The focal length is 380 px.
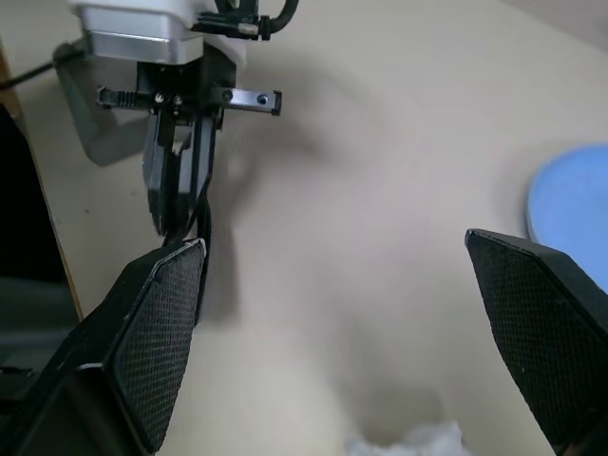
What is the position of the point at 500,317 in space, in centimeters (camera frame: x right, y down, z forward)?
(4.5, 2.1, 8.6)

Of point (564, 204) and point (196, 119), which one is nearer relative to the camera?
point (196, 119)

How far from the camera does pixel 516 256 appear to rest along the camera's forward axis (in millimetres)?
79

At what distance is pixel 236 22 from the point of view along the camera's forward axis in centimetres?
18.5

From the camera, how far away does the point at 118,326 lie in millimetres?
60

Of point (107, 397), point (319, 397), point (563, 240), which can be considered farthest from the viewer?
point (563, 240)

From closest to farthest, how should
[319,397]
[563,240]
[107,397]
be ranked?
[107,397] < [319,397] < [563,240]

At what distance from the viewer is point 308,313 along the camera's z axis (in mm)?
230

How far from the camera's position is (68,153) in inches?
12.01

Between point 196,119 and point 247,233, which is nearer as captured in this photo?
point 196,119

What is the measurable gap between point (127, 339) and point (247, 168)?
248 millimetres

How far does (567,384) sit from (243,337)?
7.09 inches

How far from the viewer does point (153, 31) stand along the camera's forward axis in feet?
0.47

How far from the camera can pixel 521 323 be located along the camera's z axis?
7.7 cm

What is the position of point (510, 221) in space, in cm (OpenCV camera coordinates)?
(15.4, -0.3, 27.6)

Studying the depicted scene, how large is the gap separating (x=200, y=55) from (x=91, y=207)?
15.4cm

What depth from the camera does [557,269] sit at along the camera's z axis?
7.0cm

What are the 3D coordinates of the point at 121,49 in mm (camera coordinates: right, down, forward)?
(-72, -70, 148)

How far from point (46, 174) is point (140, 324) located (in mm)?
289

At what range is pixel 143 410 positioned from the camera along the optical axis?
0.06m

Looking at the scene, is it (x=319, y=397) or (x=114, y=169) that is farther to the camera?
(x=114, y=169)

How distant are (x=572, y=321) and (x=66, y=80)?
1.218ft

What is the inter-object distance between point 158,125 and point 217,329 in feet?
0.40
